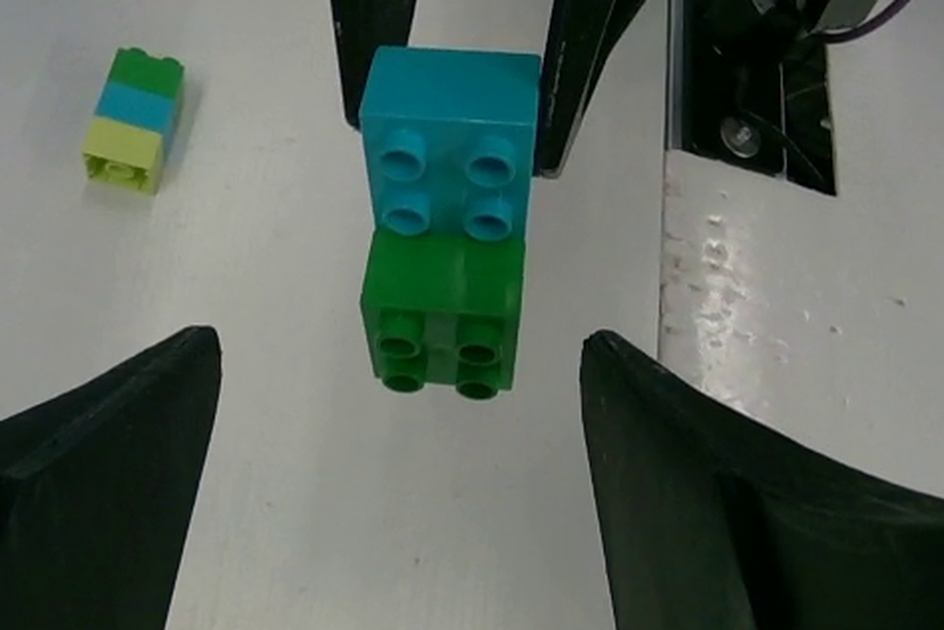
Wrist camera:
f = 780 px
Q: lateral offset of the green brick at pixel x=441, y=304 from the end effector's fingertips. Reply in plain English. The arm's lateral step to align the jaws with the green brick at pixel x=441, y=304 is 0.9 cm right.
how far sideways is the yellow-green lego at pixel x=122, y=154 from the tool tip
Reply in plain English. Lining my fingers up with the yellow-green lego at pixel x=122, y=154 takes a sideways move of 13.1 cm left.
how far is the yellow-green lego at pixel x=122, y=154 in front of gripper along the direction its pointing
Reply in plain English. The approach depth from the fingertips to the yellow-green lego at pixel x=122, y=154 is about 17.6 cm.
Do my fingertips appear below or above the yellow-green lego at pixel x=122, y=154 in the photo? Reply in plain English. In the photo, the fingertips are below the yellow-green lego at pixel x=122, y=154.
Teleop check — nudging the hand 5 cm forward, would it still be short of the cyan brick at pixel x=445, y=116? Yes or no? No
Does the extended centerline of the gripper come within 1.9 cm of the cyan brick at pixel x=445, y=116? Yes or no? No
